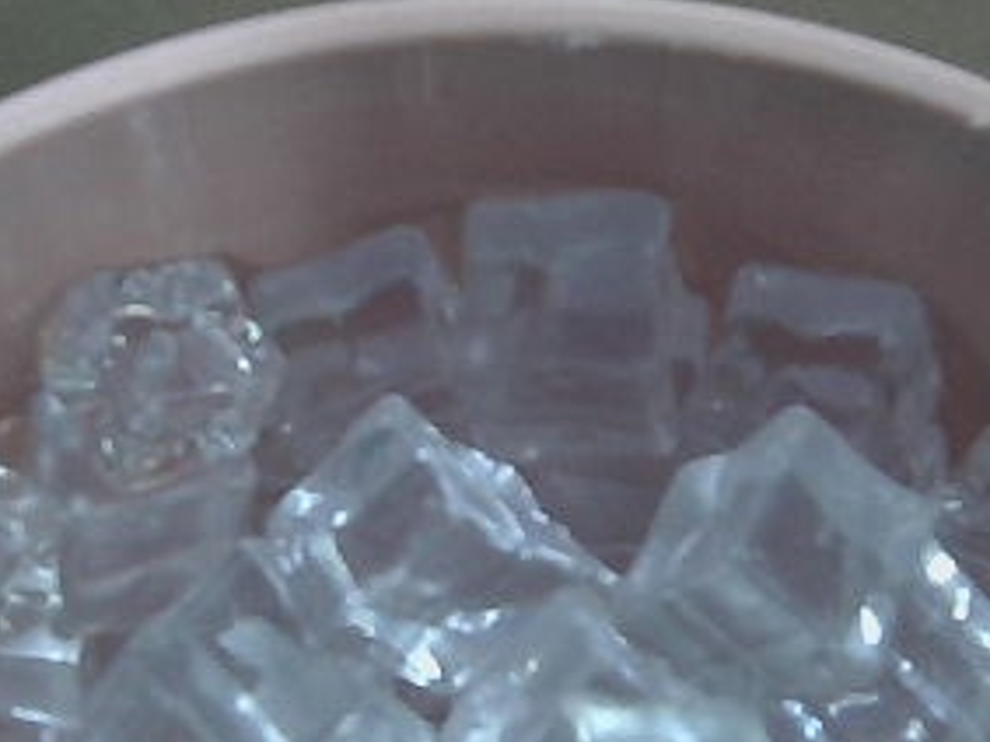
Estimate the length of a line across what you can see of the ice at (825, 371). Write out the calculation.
Actual size ≈ 2.6 cm
Opposite edges: (711, 355), (939, 388)
Size in pixels = sqrt((939 - 711)^2 + (388 - 355)^2) = 230 px
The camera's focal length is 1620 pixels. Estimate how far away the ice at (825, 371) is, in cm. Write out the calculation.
Distance = focal length * actual size / size in pixels = 1620 * 2.6 / 230 = 18.3 cm
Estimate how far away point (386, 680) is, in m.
0.175
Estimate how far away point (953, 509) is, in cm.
18.1
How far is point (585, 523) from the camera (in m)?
0.178
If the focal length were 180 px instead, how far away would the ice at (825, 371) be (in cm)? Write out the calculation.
Distance = focal length * actual size / size in pixels = 180 * 2.6 / 230 = 2.0 cm
